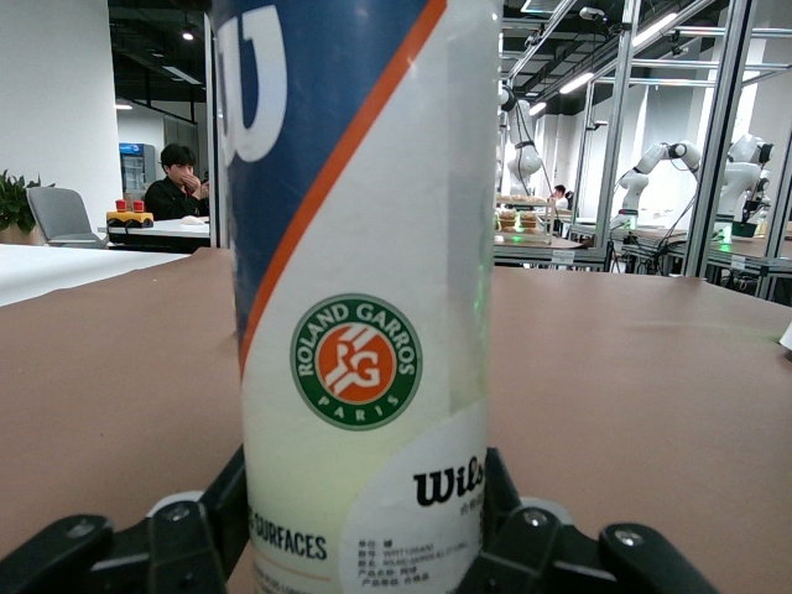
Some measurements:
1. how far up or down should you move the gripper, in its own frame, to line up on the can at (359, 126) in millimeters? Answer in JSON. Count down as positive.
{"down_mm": -103}
